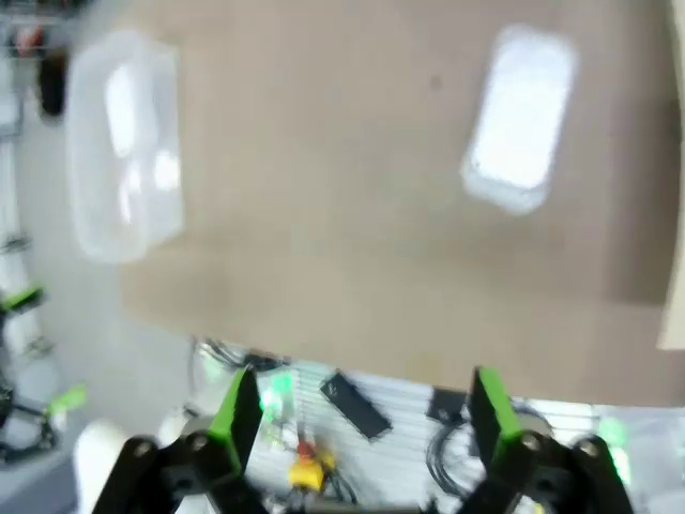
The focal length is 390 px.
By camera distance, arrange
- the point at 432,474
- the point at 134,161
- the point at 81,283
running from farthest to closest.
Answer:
the point at 81,283, the point at 432,474, the point at 134,161

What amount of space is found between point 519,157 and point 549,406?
1.473ft

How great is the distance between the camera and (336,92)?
1.387 ft

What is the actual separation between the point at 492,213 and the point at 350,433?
1.806ft

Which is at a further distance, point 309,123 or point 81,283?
point 81,283

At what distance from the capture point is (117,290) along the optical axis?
2.177 meters

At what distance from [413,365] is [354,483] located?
19.04 inches

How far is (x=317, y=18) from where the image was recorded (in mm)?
404

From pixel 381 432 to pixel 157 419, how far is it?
2297mm

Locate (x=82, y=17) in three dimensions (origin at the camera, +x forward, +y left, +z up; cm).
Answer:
(171.2, 168.1, 160.7)

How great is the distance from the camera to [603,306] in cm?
36.0

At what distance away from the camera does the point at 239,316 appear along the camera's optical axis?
575 mm

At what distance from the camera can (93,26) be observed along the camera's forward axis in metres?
1.694

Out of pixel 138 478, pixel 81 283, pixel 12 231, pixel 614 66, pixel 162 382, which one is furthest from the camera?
pixel 12 231

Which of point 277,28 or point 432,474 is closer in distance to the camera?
point 277,28

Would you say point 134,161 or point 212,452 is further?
point 134,161

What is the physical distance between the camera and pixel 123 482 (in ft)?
0.238

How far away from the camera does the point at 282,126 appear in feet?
1.516

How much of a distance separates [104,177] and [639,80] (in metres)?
0.797

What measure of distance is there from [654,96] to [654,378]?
0.323 m

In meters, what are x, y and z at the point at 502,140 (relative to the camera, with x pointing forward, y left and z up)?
(0.318, -0.144, 0.114)

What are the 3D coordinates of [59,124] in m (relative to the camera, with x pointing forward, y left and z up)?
(2.027, 1.947, 0.972)

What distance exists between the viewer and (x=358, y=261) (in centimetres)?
46.9
